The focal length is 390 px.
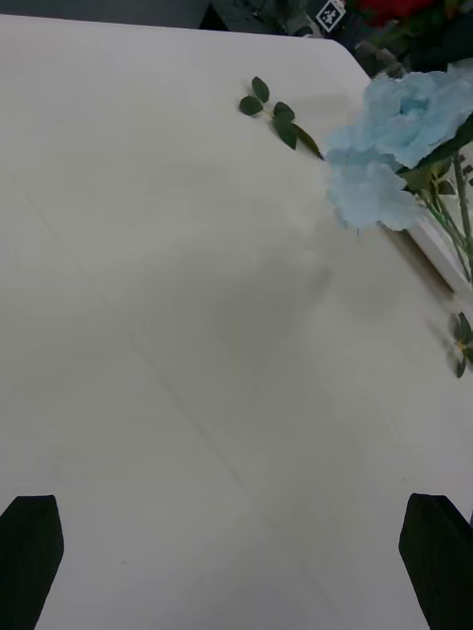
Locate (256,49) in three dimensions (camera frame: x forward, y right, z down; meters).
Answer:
(0.645, 0.038, -0.449)

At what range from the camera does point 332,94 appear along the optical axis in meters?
0.732

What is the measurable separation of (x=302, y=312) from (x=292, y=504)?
0.643 feet

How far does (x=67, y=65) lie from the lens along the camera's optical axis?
40.1 cm

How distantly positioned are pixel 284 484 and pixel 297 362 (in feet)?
0.389

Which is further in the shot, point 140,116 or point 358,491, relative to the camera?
point 140,116

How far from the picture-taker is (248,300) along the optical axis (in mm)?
394

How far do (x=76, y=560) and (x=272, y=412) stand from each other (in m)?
0.187

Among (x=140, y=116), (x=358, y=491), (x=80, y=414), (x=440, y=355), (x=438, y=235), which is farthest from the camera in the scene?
(x=438, y=235)

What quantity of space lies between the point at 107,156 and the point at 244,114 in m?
0.248

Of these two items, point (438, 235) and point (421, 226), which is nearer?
point (421, 226)

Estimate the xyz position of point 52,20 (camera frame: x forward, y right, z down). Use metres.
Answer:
(0.417, -0.198, -0.323)

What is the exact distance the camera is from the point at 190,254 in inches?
14.95

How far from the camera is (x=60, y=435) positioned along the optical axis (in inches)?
10.02

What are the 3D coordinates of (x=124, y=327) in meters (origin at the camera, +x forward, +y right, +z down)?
(0.311, -0.088, 0.010)

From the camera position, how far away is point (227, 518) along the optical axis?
0.289 m

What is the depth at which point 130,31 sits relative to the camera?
482mm

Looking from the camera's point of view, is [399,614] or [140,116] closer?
[399,614]

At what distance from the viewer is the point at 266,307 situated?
0.403 metres

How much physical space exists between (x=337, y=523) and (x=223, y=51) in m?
0.646

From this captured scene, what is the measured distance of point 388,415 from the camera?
43.1 cm

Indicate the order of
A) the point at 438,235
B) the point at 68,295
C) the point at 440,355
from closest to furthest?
the point at 68,295 < the point at 440,355 < the point at 438,235

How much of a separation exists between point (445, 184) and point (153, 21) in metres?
1.992
